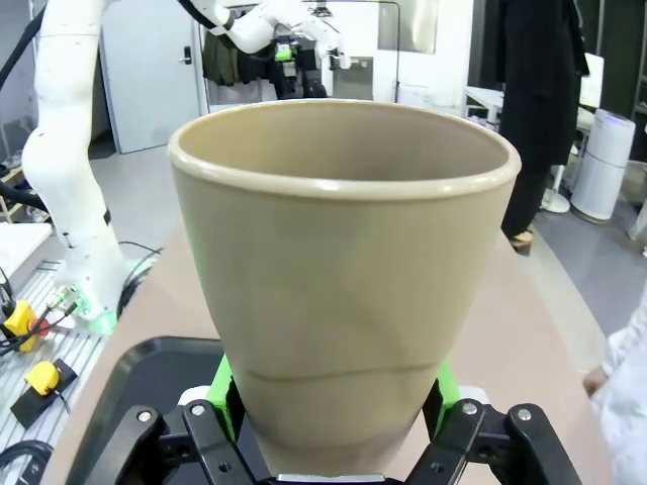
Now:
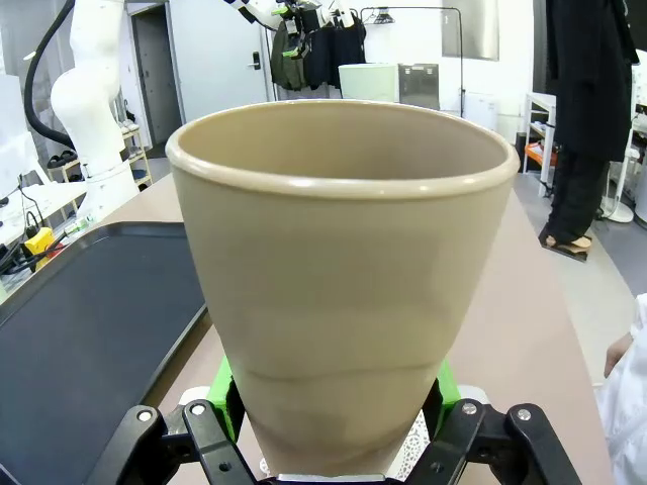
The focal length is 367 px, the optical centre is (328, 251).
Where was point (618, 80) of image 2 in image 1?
[568, 91]
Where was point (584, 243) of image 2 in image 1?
[526, 236]
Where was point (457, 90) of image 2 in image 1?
[392, 82]
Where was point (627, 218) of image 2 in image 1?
[563, 208]
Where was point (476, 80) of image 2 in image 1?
[412, 73]
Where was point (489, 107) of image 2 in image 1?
[424, 99]
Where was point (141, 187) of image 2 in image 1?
hidden
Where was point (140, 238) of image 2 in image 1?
[197, 359]
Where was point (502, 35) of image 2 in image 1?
[439, 29]
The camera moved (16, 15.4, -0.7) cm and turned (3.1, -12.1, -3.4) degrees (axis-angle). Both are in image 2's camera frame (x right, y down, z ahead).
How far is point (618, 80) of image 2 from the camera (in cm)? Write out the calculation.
Same point in image 1: (568, 91)
Lens distortion: too large to triangulate
Estimated depth ≈ 117.6 cm
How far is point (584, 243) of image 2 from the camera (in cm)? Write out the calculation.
Same point in image 1: (526, 236)
Lens distortion: too large to triangulate
Estimated depth ≈ 174.4 cm
